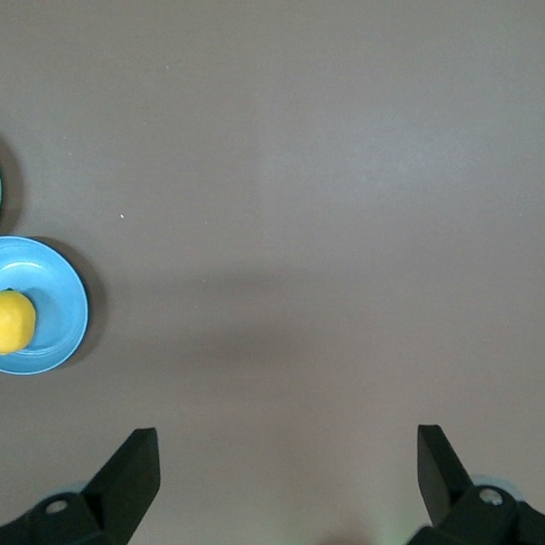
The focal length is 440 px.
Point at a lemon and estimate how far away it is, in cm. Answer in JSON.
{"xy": [8, 317], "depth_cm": 57.0}
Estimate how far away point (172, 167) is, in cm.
60.0
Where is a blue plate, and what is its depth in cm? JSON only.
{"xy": [0, 263], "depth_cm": 60.9}
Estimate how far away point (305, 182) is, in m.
0.605
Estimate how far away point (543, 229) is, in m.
0.616
